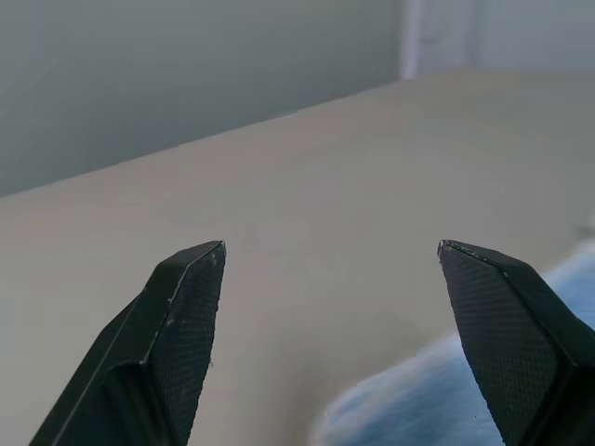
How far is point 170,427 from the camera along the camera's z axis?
63 mm

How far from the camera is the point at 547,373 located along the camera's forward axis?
60 mm

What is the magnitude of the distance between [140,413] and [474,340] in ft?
0.236

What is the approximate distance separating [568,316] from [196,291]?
0.233 feet

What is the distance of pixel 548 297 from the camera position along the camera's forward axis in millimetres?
68

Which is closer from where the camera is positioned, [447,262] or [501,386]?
[501,386]

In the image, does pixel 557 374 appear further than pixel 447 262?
No

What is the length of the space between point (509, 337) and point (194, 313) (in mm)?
63

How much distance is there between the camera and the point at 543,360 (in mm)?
61

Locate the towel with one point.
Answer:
(445, 389)

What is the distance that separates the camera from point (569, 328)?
2.42 inches

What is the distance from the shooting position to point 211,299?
0.090 meters

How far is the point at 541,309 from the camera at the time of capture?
0.065 meters

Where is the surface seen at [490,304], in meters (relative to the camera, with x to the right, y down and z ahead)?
(0.041, 0.017, 0.077)

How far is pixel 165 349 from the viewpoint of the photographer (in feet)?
0.205

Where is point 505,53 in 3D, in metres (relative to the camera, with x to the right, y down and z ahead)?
(0.513, -0.424, 0.895)

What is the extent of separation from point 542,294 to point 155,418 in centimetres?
7.3
